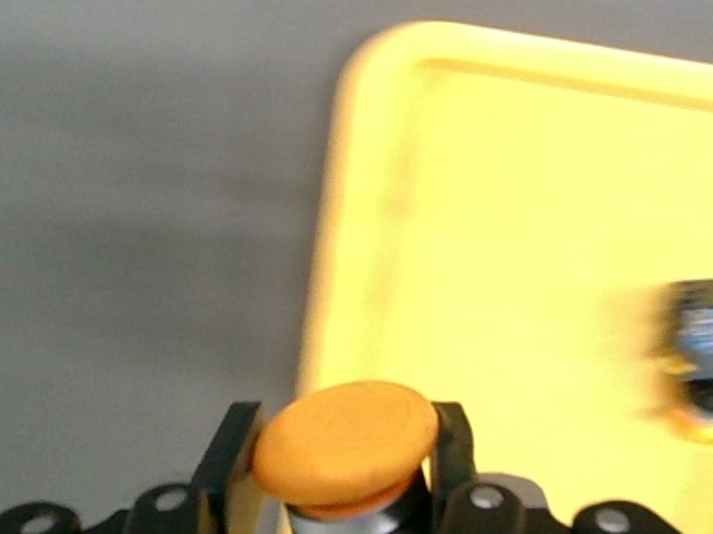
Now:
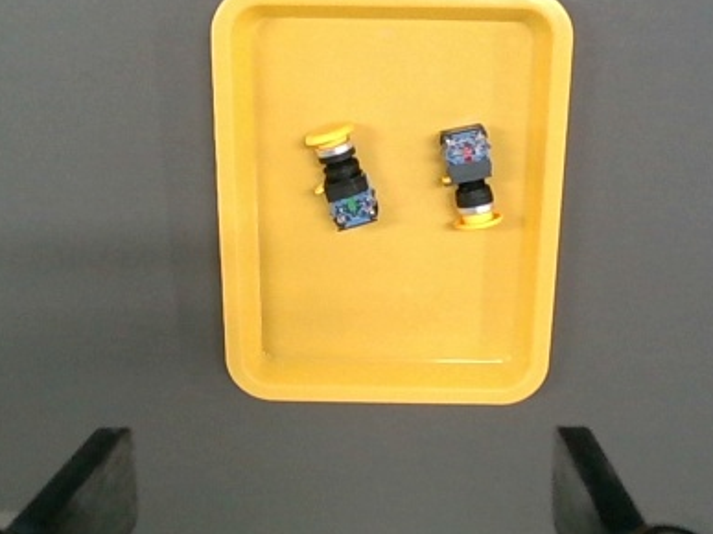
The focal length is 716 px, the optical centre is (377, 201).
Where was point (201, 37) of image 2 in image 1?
[317, 82]
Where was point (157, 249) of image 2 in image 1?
[195, 384]
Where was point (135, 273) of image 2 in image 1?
[157, 411]
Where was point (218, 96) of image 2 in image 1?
[338, 194]
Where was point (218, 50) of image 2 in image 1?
[352, 121]
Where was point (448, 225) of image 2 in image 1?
[646, 413]
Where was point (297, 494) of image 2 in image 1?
out of view
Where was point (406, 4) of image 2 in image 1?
[686, 90]
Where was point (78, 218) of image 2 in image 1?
[77, 323]
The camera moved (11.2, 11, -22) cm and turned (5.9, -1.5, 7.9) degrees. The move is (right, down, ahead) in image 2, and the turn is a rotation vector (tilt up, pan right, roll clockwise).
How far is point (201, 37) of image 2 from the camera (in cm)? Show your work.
Same point in image 1: (317, 82)
Lens distortion: small
With the camera's turn undone = (317, 82) rotated by (-5.9, 1.5, -7.9) degrees = (326, 165)
Parallax in y = 165 - 37 = 128 px
Pixels from centre = 165 - 201 = -36 px
Depth = (focal length * move down - pixels from centre * move ahead) / parallax = (716 * 11 - (-36) * (-22)) / 128 = (7876 - 792) / 128 = 7084 / 128 = 55.3 cm
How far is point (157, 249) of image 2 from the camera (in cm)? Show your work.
Same point in image 1: (195, 384)
Lens distortion: small
With the camera's turn undone = (195, 384) rotated by (-5.9, 1.5, -7.9) degrees = (242, 486)
Parallax in y = 486 - 249 = 237 px
Pixels from centre = 486 - 201 = 285 px
Depth = (focal length * move down - pixels from centre * move ahead) / parallax = (716 * 11 - 285 * (-22)) / 237 = (7876 - (-6270)) / 237 = 14146 / 237 = 59.7 cm
